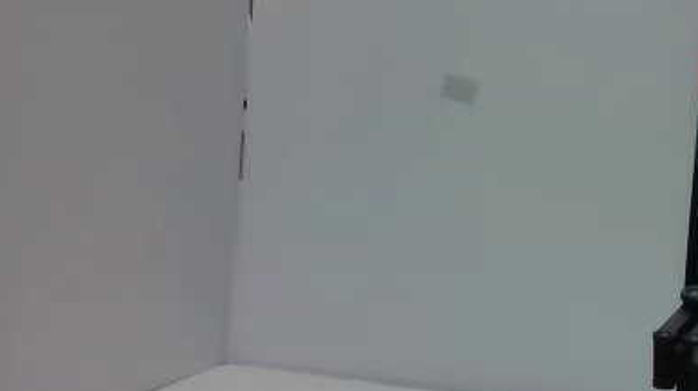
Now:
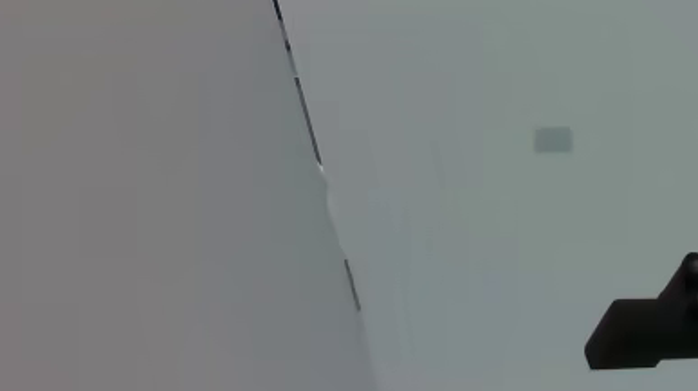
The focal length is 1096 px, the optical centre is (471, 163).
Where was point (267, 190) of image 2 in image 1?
[194, 43]
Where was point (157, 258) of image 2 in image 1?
[75, 62]
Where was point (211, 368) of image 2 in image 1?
[90, 174]
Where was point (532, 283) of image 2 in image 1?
[398, 206]
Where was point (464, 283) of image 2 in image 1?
[340, 186]
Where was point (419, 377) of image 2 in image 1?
[272, 254]
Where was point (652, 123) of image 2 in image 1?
[546, 103]
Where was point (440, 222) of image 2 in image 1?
[338, 126]
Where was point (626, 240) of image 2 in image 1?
[490, 196]
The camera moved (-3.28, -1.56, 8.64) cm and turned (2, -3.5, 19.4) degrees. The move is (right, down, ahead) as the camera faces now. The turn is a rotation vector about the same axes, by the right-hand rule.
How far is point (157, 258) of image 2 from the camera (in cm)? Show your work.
Match in image 1: (75, 62)
Lens distortion: small
With the camera's turn undone = (75, 62) rotated by (-2, 3.5, -19.4) degrees = (144, 225)
Disparity in y = 225 − 258 = -33 px
Pixels from centre = 225 − 163 = 62 px
Depth = (focal length × move down − pixels from centre × move ahead) ÷ disparity = (1096 × (-1.56) − 62 × 8.64) ÷ (-33) = (-1709.76 − 535.68) ÷ (-33) = -2245.44 ÷ (-33) = 68.0 cm
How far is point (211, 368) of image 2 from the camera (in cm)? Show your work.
Match in image 1: (90, 174)
Lens distortion: small
With the camera's turn undone = (90, 174) rotated by (-2, 3.5, -19.4) degrees = (192, 324)
Disparity in y = 324 − 368 = -44 px
Pixels from centre = 324 − 163 = 161 px
Depth = (focal length × move down − pixels from centre × move ahead) ÷ disparity = (1096 × (-1.56) − 161 × 8.64) ÷ (-44) = (-1709.76 − 1391.04) ÷ (-44) = -3100.8 ÷ (-44) = 70.5 cm
